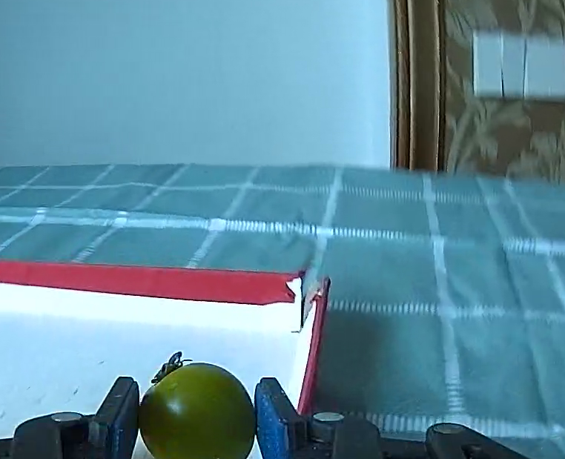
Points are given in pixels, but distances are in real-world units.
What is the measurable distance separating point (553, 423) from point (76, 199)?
0.492 m

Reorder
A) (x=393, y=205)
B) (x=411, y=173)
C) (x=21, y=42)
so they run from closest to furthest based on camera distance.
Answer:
(x=393, y=205)
(x=411, y=173)
(x=21, y=42)

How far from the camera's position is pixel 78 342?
0.995 feet

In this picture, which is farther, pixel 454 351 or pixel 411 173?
pixel 411 173

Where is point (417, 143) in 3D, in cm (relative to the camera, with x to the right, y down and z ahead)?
(20.2, -12.7, 80.1)

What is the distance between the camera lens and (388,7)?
2.374ft

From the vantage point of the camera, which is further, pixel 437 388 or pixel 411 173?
pixel 411 173

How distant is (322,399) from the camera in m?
0.266

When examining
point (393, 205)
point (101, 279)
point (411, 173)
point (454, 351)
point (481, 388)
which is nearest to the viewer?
point (481, 388)

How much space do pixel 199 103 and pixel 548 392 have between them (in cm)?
68.8

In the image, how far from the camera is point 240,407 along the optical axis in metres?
0.129

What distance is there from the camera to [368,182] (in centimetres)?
55.9

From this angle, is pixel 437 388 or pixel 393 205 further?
pixel 393 205

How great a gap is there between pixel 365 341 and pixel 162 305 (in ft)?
0.394

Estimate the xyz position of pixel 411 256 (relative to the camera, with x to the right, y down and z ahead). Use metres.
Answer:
(0.098, 0.020, 0.411)

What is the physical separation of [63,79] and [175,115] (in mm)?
187

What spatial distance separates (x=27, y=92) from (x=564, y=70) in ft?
2.807

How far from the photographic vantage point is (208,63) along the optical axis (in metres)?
0.811

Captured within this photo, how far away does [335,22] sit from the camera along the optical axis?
805 mm

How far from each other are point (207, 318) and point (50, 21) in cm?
66.0

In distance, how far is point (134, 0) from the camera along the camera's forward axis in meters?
0.765

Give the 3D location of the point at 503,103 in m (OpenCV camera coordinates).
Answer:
(0.345, -0.194, 0.795)

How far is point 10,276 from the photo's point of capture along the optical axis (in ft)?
1.092
